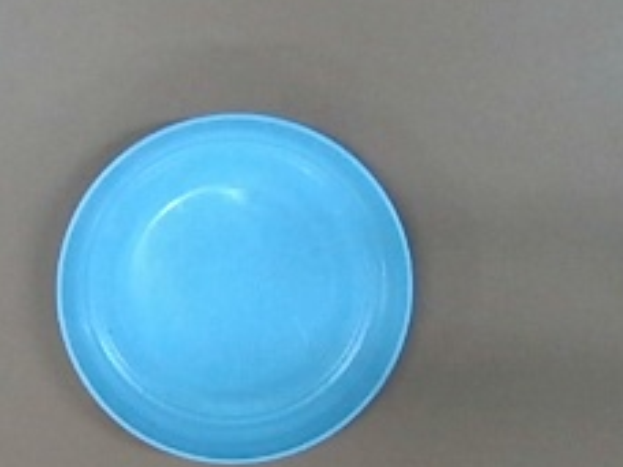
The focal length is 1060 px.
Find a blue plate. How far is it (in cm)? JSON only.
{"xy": [236, 282], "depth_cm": 61.3}
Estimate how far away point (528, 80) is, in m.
0.606
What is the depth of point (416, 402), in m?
0.632
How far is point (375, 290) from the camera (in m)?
0.614
